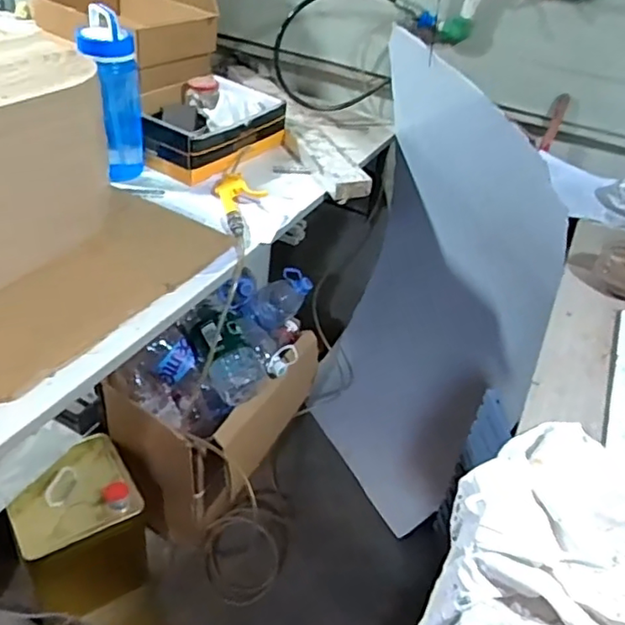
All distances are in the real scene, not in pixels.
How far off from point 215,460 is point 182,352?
240mm

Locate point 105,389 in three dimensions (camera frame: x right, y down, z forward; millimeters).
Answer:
(-443, 164, 1300)

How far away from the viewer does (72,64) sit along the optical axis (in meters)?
0.91

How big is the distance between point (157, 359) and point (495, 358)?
828mm

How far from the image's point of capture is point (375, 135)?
5.272 ft

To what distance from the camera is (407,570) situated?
5.160 feet

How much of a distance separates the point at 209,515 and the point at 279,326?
47.6 centimetres

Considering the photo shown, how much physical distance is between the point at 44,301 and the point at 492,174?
0.86 meters

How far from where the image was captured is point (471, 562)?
581 mm

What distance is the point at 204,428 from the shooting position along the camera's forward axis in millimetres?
1300

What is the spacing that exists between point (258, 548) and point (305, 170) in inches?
35.24

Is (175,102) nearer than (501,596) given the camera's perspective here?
No

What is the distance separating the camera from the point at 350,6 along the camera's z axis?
1523mm

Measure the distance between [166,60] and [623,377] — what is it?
1.23 meters

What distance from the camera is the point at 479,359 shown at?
1.59 metres

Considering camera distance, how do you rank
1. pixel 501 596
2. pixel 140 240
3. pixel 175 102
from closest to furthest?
pixel 501 596
pixel 140 240
pixel 175 102

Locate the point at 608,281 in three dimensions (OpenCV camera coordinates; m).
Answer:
(0.485, -0.050, 0.995)

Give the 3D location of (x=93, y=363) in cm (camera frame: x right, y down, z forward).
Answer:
(-28.1, 6.5, 78.1)

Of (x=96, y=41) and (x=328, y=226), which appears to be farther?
(x=328, y=226)

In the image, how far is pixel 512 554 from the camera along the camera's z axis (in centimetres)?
58.0

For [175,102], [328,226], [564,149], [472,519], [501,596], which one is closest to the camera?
[501,596]

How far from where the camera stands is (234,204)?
1160 mm

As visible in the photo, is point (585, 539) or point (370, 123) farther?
point (370, 123)
